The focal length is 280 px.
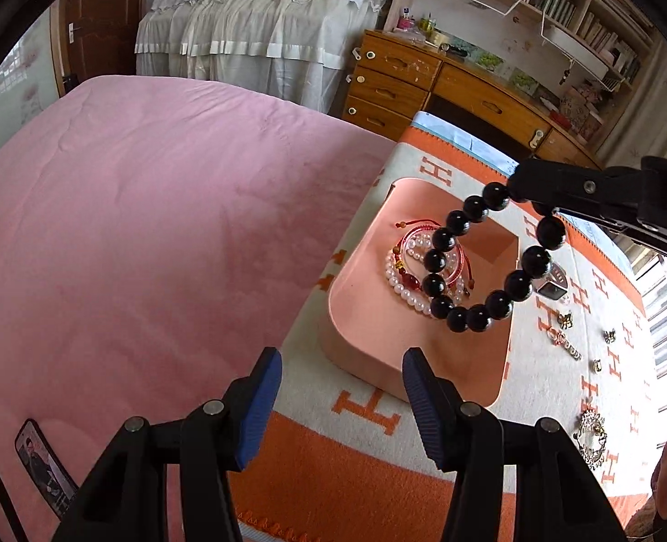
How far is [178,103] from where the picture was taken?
0.593m

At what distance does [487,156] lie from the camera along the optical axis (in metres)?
0.430

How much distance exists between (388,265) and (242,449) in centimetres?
19.4

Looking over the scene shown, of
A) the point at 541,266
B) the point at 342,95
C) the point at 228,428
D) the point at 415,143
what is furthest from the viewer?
the point at 342,95

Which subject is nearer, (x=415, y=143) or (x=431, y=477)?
(x=431, y=477)

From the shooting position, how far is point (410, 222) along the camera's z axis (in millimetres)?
264

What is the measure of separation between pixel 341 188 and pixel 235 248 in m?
0.215

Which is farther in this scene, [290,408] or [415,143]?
[415,143]

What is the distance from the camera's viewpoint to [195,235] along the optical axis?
1.230ft

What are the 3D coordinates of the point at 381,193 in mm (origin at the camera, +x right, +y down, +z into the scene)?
(51, -84, 293)

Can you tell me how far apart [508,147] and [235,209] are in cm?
112.1

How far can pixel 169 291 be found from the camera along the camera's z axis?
0.320m

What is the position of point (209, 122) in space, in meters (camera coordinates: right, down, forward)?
(-0.290, -0.351, 0.547)

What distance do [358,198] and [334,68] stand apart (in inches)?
36.84

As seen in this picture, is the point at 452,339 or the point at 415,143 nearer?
the point at 452,339

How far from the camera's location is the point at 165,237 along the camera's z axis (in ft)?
1.187

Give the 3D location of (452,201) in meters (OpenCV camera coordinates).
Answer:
(0.111, -0.066, 0.243)

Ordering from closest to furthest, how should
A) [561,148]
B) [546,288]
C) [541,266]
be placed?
[541,266] < [546,288] < [561,148]

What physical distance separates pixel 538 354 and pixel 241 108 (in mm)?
761

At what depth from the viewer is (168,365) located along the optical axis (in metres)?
0.271

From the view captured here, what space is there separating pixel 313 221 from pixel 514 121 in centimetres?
99.2

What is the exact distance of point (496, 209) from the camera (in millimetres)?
126

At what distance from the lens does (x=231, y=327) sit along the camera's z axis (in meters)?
0.314
